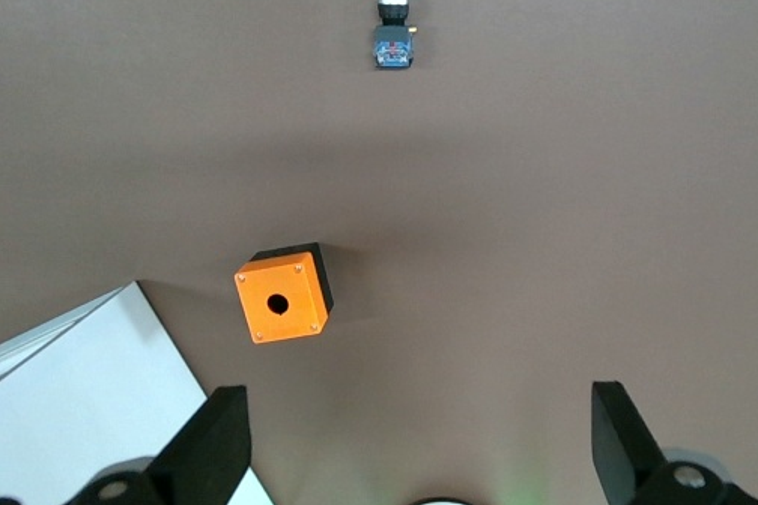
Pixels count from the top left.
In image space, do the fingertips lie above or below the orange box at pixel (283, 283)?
below
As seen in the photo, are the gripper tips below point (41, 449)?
no
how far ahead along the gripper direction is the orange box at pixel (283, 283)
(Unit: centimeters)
40 centimeters
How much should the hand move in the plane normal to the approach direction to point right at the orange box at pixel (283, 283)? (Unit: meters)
left 0.16 meters and down 0.09 meters
